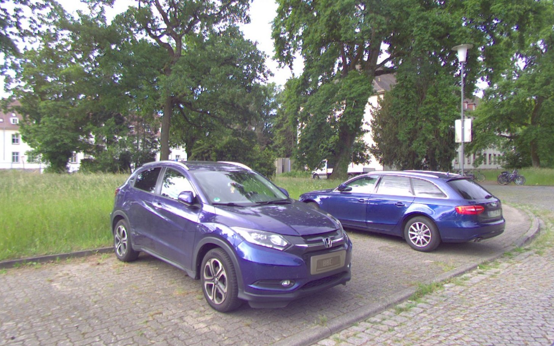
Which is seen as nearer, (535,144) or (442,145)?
(442,145)

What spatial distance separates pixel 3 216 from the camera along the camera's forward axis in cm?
646

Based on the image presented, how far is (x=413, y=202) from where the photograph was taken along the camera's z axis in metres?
7.49

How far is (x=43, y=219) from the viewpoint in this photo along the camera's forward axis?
21.5ft

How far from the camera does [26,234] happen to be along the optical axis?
20.7ft

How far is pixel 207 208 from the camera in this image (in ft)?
14.5

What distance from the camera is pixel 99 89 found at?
21245mm

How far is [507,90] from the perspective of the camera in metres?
49.9

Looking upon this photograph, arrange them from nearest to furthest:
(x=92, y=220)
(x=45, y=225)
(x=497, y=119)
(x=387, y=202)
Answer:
1. (x=45, y=225)
2. (x=92, y=220)
3. (x=387, y=202)
4. (x=497, y=119)

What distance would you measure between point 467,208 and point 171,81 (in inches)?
576

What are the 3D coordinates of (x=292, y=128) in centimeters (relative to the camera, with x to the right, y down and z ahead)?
(118, -342, 3009)

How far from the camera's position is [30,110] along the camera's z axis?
43997mm

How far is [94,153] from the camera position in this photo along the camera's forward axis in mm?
46285

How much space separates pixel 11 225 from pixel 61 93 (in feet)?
145

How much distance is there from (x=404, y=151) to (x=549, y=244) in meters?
34.7

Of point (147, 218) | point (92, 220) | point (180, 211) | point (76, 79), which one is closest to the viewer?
point (180, 211)

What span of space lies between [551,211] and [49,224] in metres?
15.0

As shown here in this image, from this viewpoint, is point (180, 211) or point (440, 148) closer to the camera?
point (180, 211)

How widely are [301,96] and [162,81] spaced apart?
1498 centimetres

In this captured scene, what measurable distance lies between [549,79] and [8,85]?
64684mm

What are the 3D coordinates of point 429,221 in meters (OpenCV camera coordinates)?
(2.77, 0.85, 7.20)

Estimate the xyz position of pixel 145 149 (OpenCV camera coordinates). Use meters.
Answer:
(-15.33, -2.64, 43.09)

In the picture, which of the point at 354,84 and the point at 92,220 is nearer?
the point at 92,220
